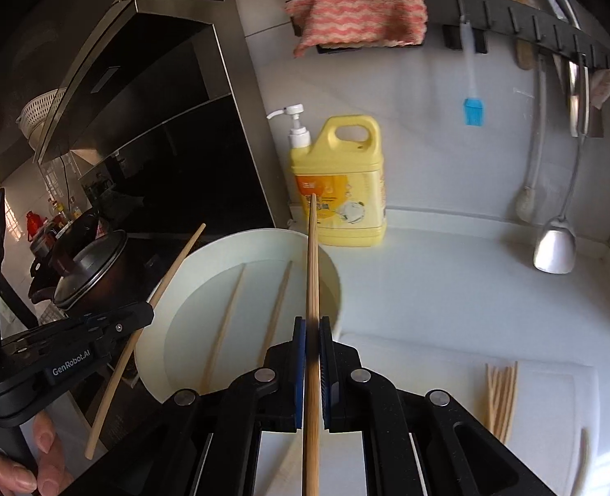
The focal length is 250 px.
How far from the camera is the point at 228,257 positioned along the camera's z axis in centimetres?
41.1

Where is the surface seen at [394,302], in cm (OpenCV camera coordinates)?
(12.2, 7.3, 32.4)

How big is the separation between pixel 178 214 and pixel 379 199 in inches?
18.22

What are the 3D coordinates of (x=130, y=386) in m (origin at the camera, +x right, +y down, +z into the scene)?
(-0.283, 0.214, 0.288)

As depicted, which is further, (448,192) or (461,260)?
(448,192)

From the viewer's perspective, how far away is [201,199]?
19.62 inches

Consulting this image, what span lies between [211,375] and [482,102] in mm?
536

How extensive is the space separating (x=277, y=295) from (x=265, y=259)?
0.083m

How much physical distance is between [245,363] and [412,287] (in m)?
0.248

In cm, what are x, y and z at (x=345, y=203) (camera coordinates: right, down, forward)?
(6.1, -6.7, 37.5)

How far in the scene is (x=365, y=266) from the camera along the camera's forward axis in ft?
1.284

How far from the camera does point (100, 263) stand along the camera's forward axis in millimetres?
287

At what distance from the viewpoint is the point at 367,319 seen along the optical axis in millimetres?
312

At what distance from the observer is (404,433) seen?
0.152 ft

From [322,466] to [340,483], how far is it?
0.026 m

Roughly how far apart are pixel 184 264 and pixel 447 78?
0.499 metres

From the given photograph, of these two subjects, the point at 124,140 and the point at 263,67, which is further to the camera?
the point at 124,140

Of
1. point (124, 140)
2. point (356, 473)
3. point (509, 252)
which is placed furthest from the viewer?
point (124, 140)

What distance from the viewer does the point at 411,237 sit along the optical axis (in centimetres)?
42.4

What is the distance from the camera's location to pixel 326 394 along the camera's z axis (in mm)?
69

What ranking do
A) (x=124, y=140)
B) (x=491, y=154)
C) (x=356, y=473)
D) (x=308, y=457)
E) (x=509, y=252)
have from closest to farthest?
(x=308, y=457), (x=356, y=473), (x=491, y=154), (x=509, y=252), (x=124, y=140)

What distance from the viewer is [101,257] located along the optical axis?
0.301m
